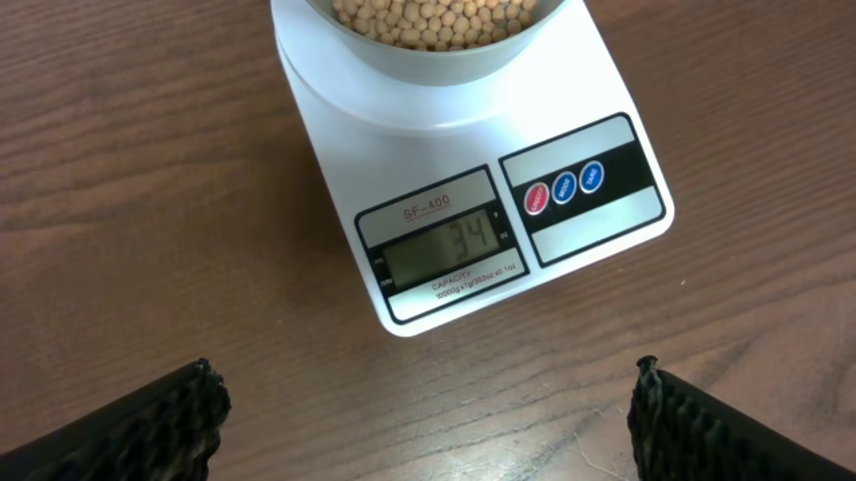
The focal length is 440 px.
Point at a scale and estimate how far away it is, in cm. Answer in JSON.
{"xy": [495, 179], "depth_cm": 20.6}
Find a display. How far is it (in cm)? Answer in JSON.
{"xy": [459, 241], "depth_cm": 20.4}
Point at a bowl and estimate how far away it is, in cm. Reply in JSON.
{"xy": [438, 68], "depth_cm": 17.2}
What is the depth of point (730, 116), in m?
0.234
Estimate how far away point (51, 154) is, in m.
0.222
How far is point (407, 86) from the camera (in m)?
0.193
